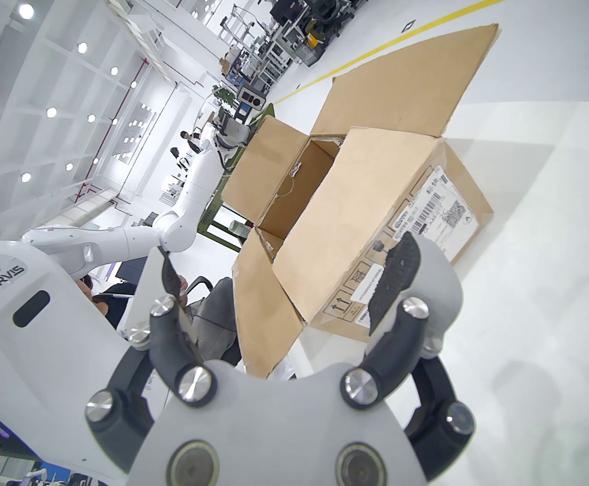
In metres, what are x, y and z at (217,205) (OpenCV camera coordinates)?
(-0.327, -0.143, 1.082)

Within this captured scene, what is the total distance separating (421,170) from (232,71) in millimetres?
6442

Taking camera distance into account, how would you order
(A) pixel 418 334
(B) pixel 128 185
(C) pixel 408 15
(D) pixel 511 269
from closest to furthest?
(A) pixel 418 334, (D) pixel 511 269, (C) pixel 408 15, (B) pixel 128 185

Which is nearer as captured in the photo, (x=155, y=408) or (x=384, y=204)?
(x=384, y=204)

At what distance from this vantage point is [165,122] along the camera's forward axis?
18.583 feet

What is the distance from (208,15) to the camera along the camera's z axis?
16.754ft

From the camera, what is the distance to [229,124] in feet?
1.59

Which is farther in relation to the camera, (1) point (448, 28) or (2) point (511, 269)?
(1) point (448, 28)

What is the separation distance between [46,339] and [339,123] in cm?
55.1

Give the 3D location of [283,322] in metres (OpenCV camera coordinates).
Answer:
(-0.001, 0.110, 0.275)

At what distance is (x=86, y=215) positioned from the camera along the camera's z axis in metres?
5.37

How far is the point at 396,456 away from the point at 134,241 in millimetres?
679

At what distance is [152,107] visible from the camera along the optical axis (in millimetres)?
5663

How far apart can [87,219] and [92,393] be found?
6.94m

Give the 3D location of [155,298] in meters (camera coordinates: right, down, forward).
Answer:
(-0.051, 0.025, 0.086)

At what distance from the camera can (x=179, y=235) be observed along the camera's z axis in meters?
0.62

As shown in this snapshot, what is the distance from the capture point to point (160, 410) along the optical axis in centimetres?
36.3

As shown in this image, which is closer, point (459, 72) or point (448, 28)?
point (459, 72)

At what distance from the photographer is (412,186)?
0.668ft

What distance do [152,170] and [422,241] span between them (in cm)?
691.7

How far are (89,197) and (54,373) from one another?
23.762 feet

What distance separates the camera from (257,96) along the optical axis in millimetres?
511

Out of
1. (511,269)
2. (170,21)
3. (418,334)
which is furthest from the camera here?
(170,21)
